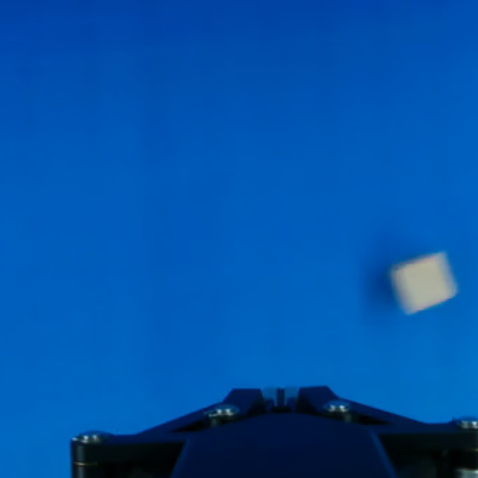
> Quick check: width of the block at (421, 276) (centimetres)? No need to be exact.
around 4 centimetres
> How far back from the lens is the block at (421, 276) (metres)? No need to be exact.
around 0.43 metres
